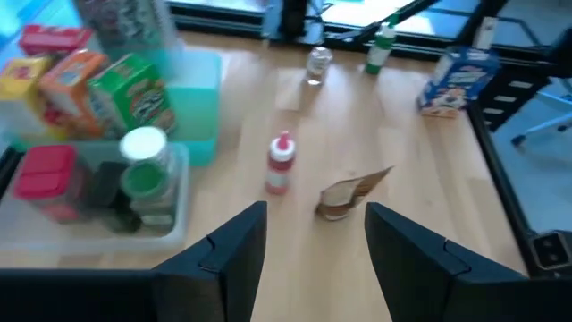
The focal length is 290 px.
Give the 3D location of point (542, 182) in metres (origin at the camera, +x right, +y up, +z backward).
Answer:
(1.372, -0.103, -1.543)

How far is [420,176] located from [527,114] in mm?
1919

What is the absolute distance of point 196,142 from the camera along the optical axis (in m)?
0.376

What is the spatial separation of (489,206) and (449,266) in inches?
19.04

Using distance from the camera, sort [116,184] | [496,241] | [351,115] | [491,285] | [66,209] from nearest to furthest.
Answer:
1. [491,285]
2. [116,184]
3. [66,209]
4. [496,241]
5. [351,115]

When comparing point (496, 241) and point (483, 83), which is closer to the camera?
point (496, 241)

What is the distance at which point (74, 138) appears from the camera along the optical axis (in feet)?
1.239

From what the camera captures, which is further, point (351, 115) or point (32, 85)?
point (351, 115)

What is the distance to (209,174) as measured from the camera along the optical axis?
0.427 meters

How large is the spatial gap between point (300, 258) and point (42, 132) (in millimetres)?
350

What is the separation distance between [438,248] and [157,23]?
0.521 meters

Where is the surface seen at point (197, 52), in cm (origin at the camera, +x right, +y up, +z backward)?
(-16.1, 19.8, -51.3)

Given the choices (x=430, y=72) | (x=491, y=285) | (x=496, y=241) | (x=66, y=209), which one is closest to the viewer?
(x=491, y=285)

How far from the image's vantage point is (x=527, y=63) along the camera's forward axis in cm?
63.9

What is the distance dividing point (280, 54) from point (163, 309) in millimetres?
609

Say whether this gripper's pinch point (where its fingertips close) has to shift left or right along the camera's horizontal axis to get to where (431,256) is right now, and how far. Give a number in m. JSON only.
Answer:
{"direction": "right", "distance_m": 0.022}

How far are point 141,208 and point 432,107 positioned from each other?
0.497 m

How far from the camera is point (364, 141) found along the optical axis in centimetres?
49.4

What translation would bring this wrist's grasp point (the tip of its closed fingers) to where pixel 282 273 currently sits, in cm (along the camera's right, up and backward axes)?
(-1.7, -11.8, -25.3)

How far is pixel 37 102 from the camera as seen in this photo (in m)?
0.324

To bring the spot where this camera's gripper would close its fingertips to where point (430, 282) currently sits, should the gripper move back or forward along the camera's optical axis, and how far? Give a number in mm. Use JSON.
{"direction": "back", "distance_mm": 45}

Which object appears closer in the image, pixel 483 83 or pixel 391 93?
pixel 483 83

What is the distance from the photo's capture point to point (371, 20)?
66.3 cm

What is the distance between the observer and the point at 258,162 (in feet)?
1.469

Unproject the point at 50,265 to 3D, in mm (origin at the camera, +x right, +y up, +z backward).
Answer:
(-281, -120, -338)

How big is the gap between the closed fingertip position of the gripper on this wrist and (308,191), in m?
0.322

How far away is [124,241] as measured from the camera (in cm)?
31.3
